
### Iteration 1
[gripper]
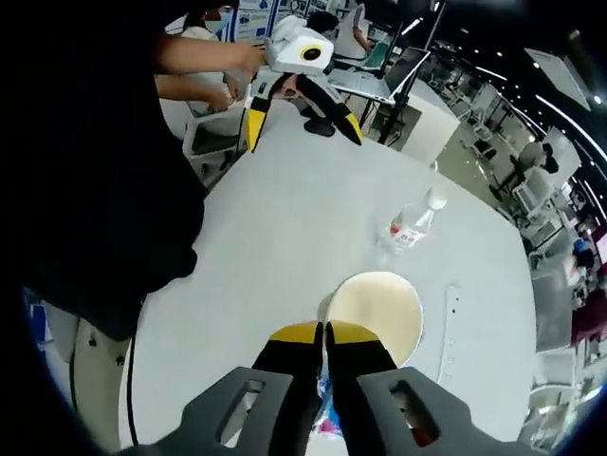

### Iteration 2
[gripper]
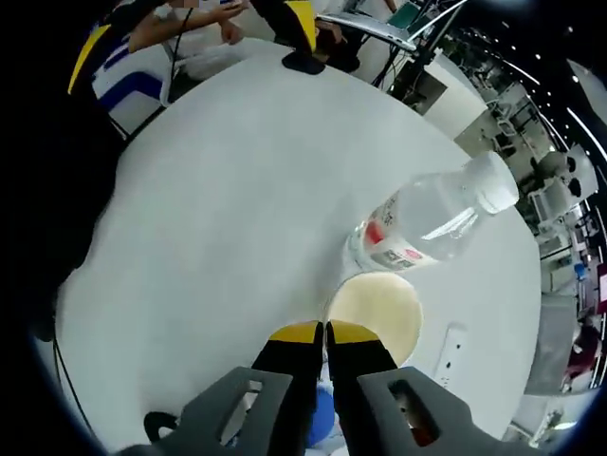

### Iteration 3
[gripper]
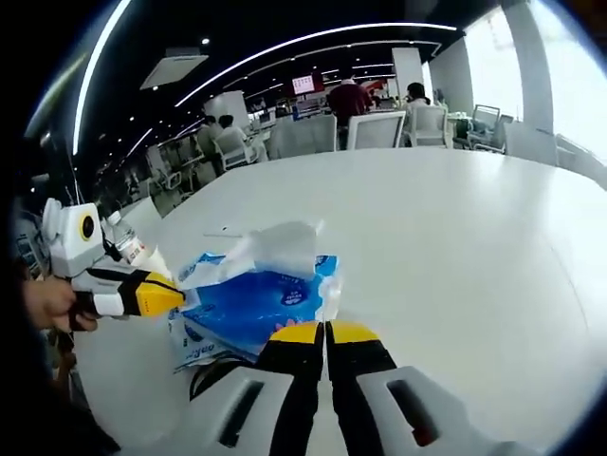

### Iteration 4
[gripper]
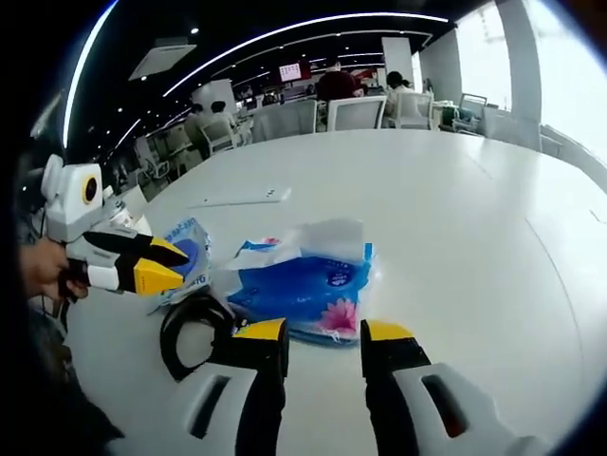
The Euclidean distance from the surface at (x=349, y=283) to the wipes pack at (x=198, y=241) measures two hundred sixty-four millimetres.
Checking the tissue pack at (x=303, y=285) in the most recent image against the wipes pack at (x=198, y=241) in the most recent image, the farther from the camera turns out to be the wipes pack.
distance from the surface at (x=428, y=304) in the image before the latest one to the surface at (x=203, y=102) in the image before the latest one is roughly six thousand one hundred six millimetres
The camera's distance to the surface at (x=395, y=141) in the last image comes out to six hundred ten millimetres.
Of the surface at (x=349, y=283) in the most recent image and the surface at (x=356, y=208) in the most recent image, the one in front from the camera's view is the surface at (x=349, y=283) in the most recent image.
